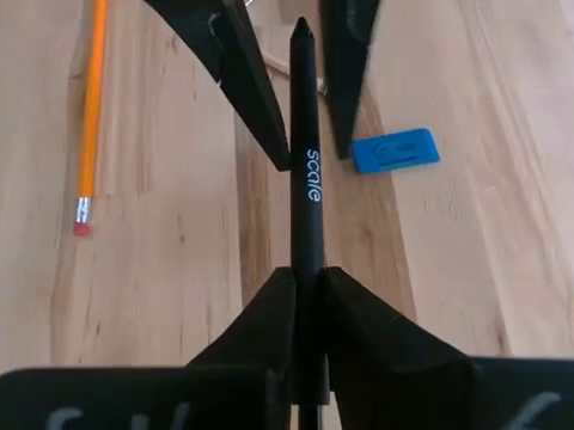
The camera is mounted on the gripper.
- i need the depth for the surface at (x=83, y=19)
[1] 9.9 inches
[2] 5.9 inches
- 1
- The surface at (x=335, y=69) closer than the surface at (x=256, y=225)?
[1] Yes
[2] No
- 1
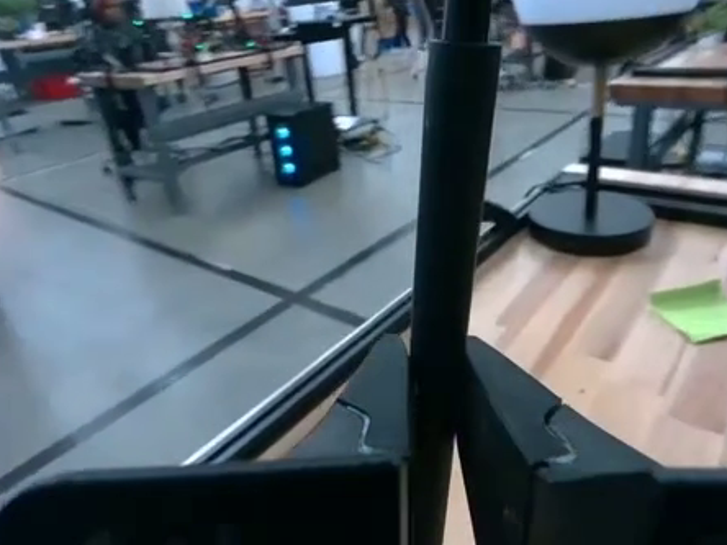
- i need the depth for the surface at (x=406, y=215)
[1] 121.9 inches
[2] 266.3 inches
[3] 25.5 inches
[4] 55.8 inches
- 1
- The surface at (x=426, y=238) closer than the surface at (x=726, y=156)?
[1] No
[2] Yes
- 2
